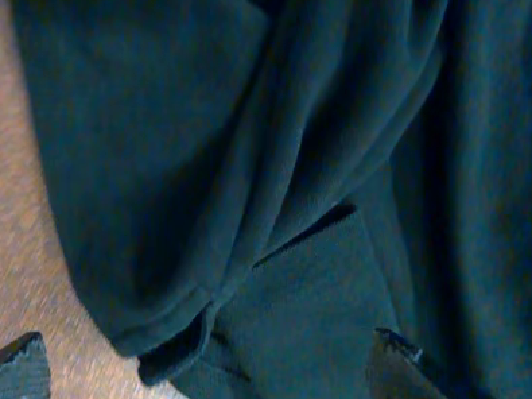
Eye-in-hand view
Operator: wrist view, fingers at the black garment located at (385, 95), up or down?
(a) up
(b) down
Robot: a
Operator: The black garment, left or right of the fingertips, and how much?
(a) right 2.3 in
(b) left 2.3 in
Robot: a
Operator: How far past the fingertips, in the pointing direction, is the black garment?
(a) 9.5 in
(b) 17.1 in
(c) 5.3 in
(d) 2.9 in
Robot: d
